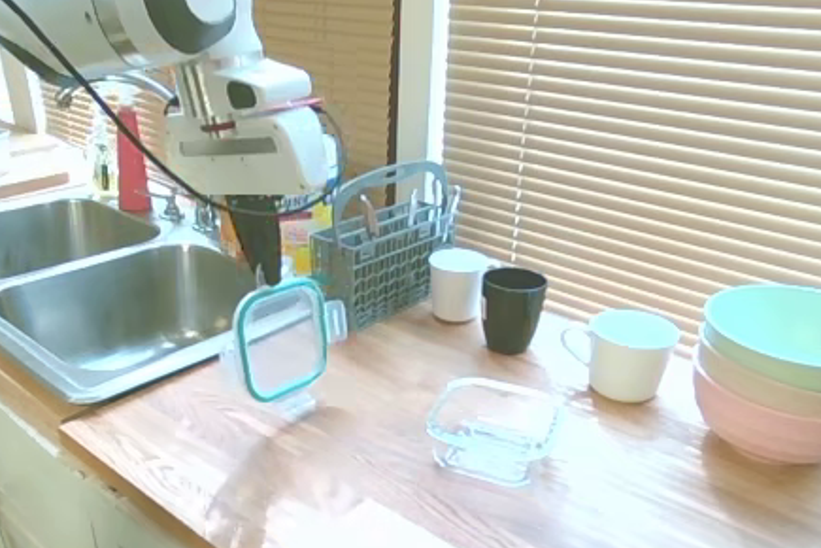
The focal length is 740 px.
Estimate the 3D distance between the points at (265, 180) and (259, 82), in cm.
9.1
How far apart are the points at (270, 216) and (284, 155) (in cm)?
8.9
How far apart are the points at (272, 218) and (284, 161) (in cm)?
8.7
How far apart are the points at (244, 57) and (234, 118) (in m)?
0.05
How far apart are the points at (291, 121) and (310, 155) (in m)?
0.03
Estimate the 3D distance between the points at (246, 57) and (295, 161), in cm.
10.4
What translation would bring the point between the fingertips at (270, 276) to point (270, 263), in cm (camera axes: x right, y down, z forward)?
0.2, -1.1, -2.0
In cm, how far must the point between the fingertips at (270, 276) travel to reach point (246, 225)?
6.1
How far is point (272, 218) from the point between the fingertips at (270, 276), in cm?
6.7
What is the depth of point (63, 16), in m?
0.57
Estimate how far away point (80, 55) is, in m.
0.59
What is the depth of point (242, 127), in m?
0.68
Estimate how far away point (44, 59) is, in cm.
60.2
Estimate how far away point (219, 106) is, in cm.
66.0
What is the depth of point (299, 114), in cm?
65.4
